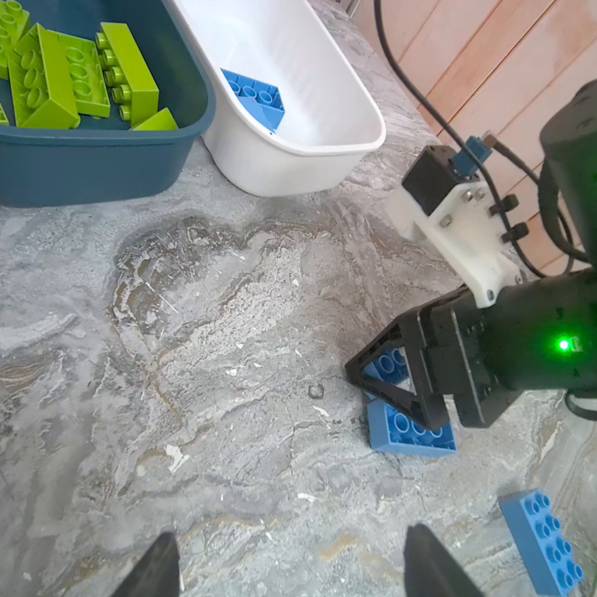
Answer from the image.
### Taking min over x of the image's centre point and the blue brick at (x=397, y=434), which would be picked, the object or the centre?
the centre

### To put the blue brick at (x=397, y=434) dead centre, is aiming the camera a bit more to the right the correct fix?
yes

### If this photo were rotated a quarter turn clockwise, which part would the blue lego at (x=542, y=544) end up in, bottom or top?
bottom

